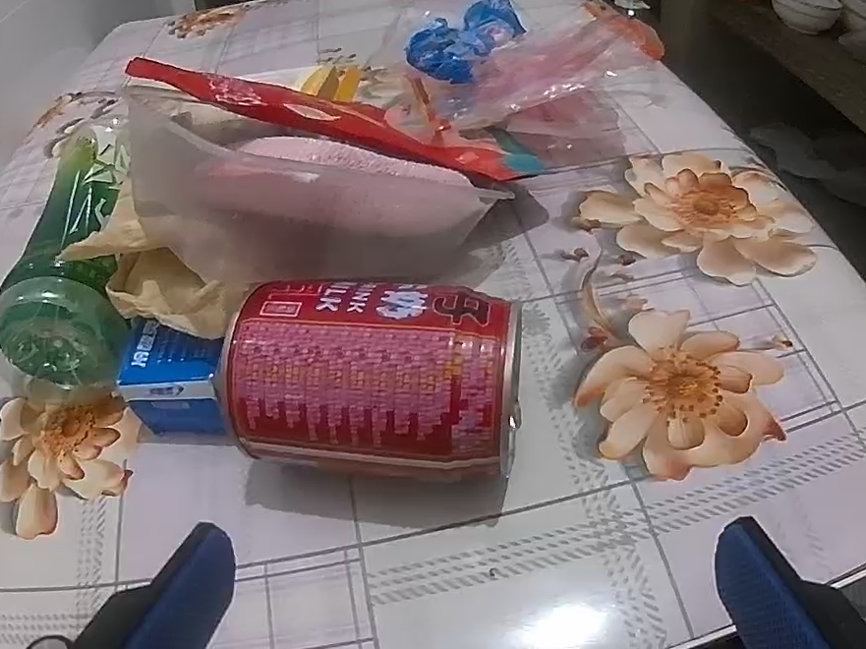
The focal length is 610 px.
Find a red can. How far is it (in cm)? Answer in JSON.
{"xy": [367, 378], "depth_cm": 17.0}
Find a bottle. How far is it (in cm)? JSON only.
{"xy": [56, 328], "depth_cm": 20.5}
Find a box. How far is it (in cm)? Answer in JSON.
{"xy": [170, 369], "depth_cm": 20.7}
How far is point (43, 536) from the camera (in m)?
0.194
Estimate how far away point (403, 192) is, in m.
0.224
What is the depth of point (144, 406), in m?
0.212
